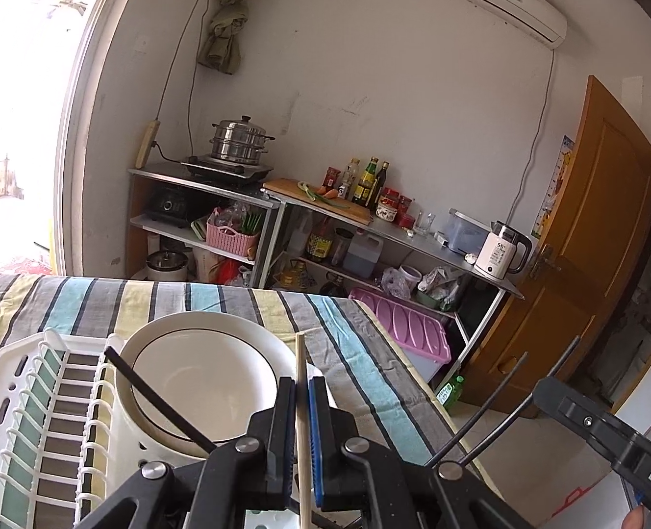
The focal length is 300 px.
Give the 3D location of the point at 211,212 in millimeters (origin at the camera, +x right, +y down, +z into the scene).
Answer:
(-534, -258, 1343)

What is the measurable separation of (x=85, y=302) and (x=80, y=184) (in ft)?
3.060

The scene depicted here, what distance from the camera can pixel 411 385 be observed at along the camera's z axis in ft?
1.300

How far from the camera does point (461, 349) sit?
4.353 feet

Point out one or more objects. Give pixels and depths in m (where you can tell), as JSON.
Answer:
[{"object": "wooden door", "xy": [591, 239]}, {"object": "striped tablecloth", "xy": [356, 357], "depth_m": 0.419}, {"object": "pale wooden chopstick", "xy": [303, 435]}, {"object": "white plate", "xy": [209, 376], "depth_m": 0.230}, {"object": "black chopstick", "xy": [160, 400]}]

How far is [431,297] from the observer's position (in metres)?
1.480

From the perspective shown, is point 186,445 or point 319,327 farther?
point 319,327

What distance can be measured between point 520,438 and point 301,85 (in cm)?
236.6

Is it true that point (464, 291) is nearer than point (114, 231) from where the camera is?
No

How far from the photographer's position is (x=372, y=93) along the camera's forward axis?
137.4cm

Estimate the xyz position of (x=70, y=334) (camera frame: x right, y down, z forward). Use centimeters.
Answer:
(-30.2, 7.1, 25.6)

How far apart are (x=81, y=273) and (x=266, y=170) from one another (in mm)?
985

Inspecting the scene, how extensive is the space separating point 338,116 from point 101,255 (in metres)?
1.347

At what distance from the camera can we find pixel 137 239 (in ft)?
4.390

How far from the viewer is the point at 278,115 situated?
1459mm

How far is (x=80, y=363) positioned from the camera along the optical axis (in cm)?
22.7

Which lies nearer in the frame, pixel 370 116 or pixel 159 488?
pixel 159 488

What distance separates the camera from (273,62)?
1353 mm
